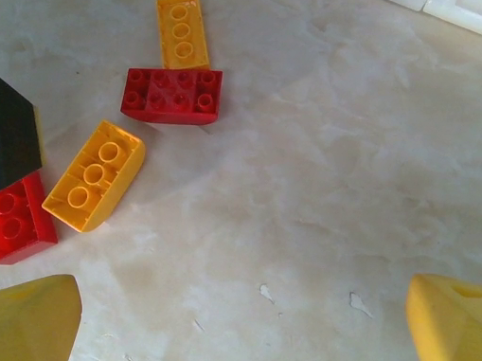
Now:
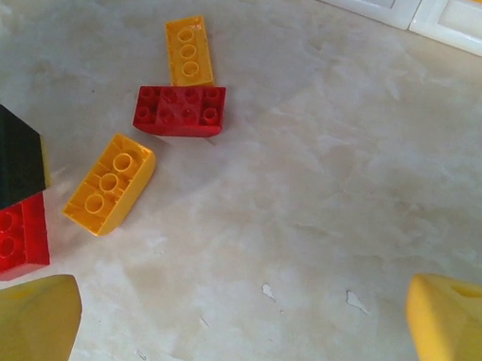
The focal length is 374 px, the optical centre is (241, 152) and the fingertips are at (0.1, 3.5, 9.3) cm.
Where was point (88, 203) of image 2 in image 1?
[71, 196]
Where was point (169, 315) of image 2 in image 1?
[159, 318]
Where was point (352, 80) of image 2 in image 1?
[359, 65]
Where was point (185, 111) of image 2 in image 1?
[177, 97]
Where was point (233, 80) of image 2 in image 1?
[230, 63]
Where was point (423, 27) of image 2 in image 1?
[439, 9]
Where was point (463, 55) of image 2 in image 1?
[480, 40]
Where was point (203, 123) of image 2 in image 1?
[197, 110]
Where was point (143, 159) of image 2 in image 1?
[132, 149]
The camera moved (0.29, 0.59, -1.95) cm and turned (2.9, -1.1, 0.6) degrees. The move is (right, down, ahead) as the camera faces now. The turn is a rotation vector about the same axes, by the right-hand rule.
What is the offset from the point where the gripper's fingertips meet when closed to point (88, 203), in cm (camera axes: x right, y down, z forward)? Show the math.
In image 1: (71, 196)
Lens distortion: small
Corrected for the turn = (71, 196) rotated by (-2.9, 1.1, -0.6) degrees = (79, 217)
Disparity in y = 217 - 203 = 14 px
Pixels from centre = 217 - 152 = 65 px
Depth = (focal length * move down - pixels from centre * move ahead) / disparity = (374 * 0.59 - 65 * (-1.95)) / 14 = (220.66 - (-126.75)) / 14 = 347.41 / 14 = 24.8 cm
Right of the camera = (x - centre x) * depth / focal length = (88 - 241) * 24.8 / 374 = -10.1 cm
Down from the camera = (y - centre y) * depth / focal length = (203 - 152) * 24.8 / 374 = 3.4 cm
From the fingertips = (right, down, depth) - fingertips = (-10.1, 3.4, 24.8) - (0.1, 3.5, 9.3) = (-10.2, -0.1, 15.5) cm
Is that point where the fingertips would close? no
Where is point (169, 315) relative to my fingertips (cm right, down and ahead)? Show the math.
In image 1: (159, 318)
Lens distortion: small
Corrected for the turn = (159, 318) rotated by (-2.9, 1.1, -0.6) degrees = (166, 341)
Disparity in y = 341 - 315 = 26 px
Pixels from centre = 341 - 152 = 189 px
Depth = (focal length * move down - pixels from centre * move ahead) / disparity = (374 * 0.59 - 189 * (-1.95)) / 26 = (220.66 - (-368.55)) / 26 = 589.21 / 26 = 22.7 cm
Right of the camera = (x - centre x) * depth / focal length = (169 - 241) * 22.7 / 374 = -4.4 cm
Down from the camera = (y - centre y) * depth / focal length = (315 - 152) * 22.7 / 374 = 9.9 cm
From the fingertips = (right, down, depth) - fingertips = (-4.4, 9.9, 22.7) - (0.1, 3.5, 9.3) = (-4.5, 6.4, 13.4) cm
Is that point where the fingertips would close? no
